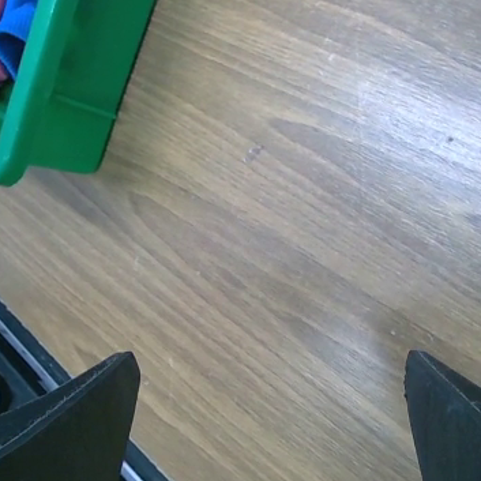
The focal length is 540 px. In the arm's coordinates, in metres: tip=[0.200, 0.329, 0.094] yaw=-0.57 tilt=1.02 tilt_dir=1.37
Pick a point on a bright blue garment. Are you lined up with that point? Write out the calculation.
Bright blue garment: pixel (7, 36)
Where the gripper would land, going straight down: (374, 350)
Offset right in the image ≈ -0.146 m
Offset up in the image ≈ 0.142 m
Image right, in the arm's axes = (cos(yaw), sin(yaw)) = (cos(-0.57), sin(-0.57)) = (0.842, -0.540)
Image up, in the arm's axes = (-sin(yaw), cos(yaw)) = (0.540, 0.842)
Move = offset right × image right + offset up × image up = -0.146 × (0.842, -0.540) + 0.142 × (0.540, 0.842) = (-0.046, 0.198) m
New position = tip + move = (0.200, 0.329) + (-0.046, 0.198) = (0.154, 0.527) m
Distance to move = √((-0.046)² + 0.198²) = 0.203 m
Lined up (within 0.02 m)? 0.203 ≥ 0.02, so no
